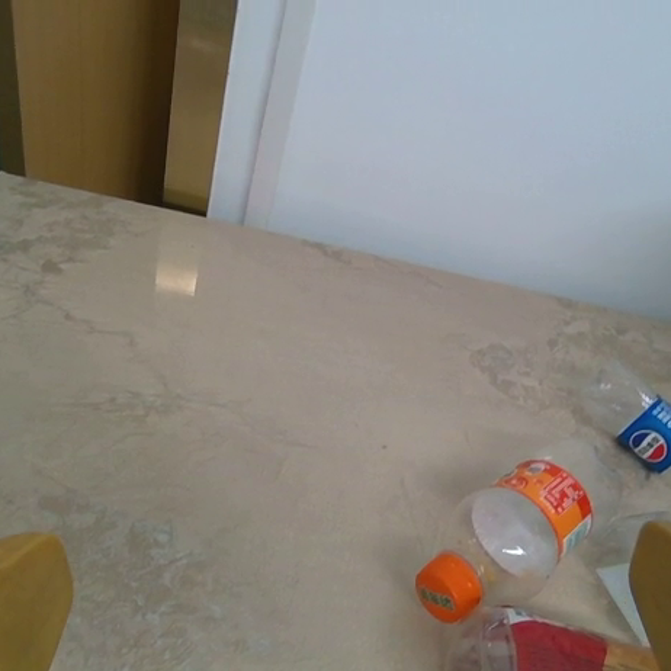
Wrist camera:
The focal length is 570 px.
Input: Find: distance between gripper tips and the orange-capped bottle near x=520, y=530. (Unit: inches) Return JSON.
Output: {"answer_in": 9.6}
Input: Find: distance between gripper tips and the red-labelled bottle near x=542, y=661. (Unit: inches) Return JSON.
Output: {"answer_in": 8.0}
